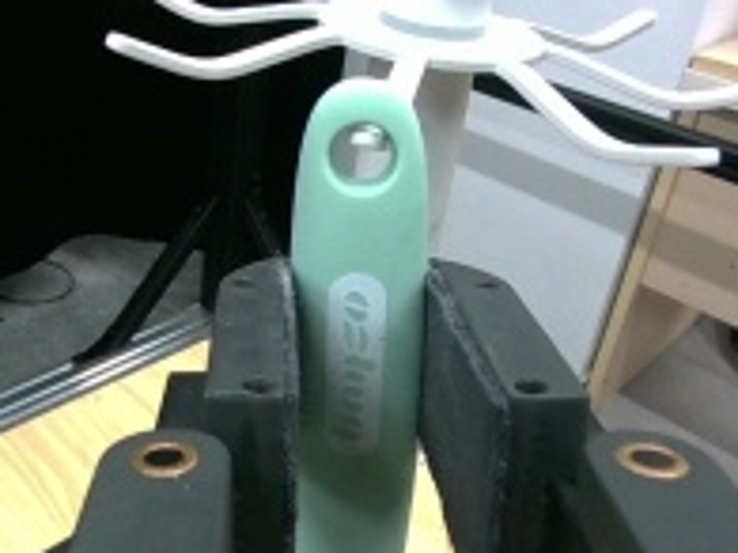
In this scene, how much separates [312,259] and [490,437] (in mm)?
33

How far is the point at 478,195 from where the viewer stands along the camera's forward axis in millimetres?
1630

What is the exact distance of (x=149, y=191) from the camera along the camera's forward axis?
1820 millimetres

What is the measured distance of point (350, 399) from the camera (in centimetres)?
10.9

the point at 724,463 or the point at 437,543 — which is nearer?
the point at 437,543

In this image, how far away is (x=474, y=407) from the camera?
0.083m

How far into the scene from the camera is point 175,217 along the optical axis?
75.84 inches

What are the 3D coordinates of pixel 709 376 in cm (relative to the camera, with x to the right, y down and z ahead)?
(73.0, 21.7, 186.1)

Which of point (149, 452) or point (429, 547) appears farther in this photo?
point (429, 547)

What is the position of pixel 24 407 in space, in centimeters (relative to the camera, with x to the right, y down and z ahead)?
(-63.3, 24.0, 145.3)

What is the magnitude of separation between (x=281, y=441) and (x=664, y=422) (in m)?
1.754

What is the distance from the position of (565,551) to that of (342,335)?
0.125ft

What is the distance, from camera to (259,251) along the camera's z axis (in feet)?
5.402

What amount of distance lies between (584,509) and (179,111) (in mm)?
1808

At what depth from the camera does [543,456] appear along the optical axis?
0.077 meters

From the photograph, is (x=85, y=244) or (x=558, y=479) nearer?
(x=558, y=479)

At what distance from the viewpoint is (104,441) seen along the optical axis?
619 mm

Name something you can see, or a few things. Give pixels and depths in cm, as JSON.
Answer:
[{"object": "hooks", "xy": [433, 9], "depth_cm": 13.9}, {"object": "spatula handle", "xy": [361, 316], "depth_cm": 10.2}]
